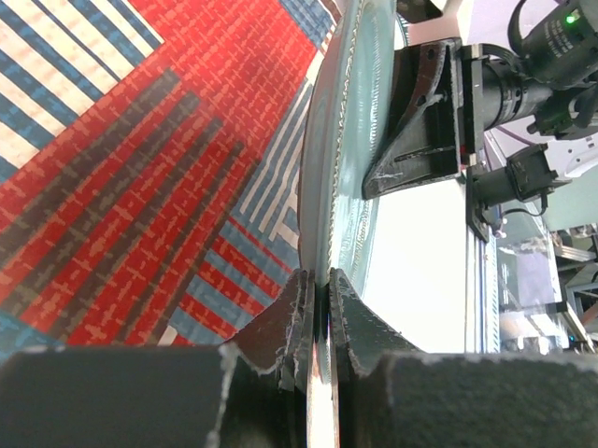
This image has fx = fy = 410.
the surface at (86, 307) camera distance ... 21 centimeters
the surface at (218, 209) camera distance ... 29 centimeters
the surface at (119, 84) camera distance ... 26 centimeters
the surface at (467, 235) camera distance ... 65 centimeters
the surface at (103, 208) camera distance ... 23 centimeters
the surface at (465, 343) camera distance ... 52 centimeters
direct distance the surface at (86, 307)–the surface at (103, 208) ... 5 centimeters
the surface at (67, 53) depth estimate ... 24 centimeters
